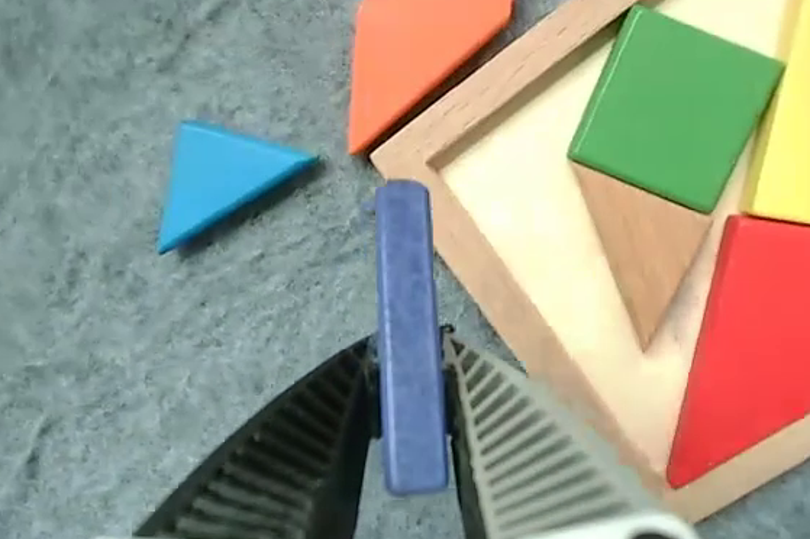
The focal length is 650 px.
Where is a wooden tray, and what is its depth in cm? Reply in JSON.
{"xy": [515, 235], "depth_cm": 16.3}
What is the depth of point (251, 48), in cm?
16.4
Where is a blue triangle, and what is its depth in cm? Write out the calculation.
Pixel: (222, 168)
Edges: (187, 121), (238, 206)
Apparent size = √((238 - 187)² + (206 - 121)²) = 99 px
Real size ≈ 2.4 cm
Depth = focal length · real size / apparent size = 650 · 2.4 / 99 = 15.8 cm
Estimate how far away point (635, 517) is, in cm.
7.8
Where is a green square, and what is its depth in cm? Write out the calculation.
Pixel: (680, 100)
Edges: (643, 187), (707, 34)
Apparent size = √((707 - 643)² + (187 - 34)²) = 166 px
Real size ≈ 3.5 cm
Depth = focal length · real size / apparent size = 650 · 3.5 / 166 = 13.7 cm
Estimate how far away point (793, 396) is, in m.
0.156
